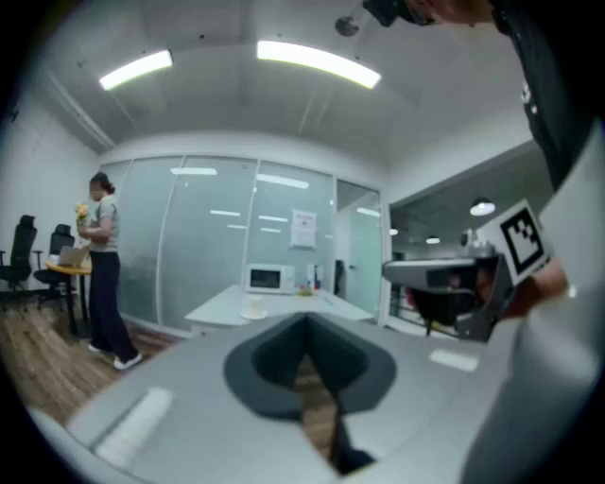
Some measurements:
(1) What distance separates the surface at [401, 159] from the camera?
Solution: 6.3 feet
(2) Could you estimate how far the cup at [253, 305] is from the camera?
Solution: 2.2 feet
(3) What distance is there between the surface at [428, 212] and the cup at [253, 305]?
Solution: 18.7 feet
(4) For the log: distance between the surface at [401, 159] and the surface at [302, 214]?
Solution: 6.5 feet
